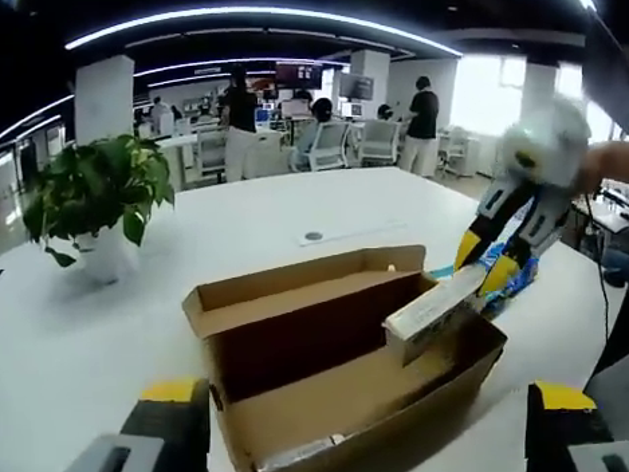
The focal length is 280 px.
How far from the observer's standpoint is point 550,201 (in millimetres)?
190

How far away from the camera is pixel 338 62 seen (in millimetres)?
5803

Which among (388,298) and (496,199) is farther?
(388,298)

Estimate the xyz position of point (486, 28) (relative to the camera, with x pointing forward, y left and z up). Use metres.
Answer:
(2.841, -2.362, 3.274)

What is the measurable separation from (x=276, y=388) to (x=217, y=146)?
2.848 meters

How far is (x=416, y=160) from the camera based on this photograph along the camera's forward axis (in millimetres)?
3490

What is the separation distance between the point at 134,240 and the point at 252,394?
1.109ft

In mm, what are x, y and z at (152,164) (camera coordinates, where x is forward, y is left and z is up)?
(505, 343, 149)

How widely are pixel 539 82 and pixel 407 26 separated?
94.33 inches

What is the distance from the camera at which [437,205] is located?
86.8 cm

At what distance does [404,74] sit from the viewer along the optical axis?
542.0 cm

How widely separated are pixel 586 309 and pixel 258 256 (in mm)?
713

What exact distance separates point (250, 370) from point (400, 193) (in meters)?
0.823

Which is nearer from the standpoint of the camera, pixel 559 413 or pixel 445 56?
pixel 559 413

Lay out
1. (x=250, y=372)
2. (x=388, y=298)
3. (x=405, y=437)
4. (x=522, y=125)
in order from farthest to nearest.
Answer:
(x=388, y=298) > (x=250, y=372) > (x=405, y=437) > (x=522, y=125)

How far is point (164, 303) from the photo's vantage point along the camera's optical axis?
1.458 ft

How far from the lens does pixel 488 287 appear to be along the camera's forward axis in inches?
8.64

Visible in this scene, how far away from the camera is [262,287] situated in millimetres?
436

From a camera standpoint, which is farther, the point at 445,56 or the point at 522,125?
the point at 445,56

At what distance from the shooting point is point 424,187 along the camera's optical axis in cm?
106.3

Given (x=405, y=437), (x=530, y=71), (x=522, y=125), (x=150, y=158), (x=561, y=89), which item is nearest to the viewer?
(x=522, y=125)

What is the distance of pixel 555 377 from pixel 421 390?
0.216 m

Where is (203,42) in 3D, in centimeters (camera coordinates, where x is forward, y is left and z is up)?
(431.6, 240.6, 378.2)
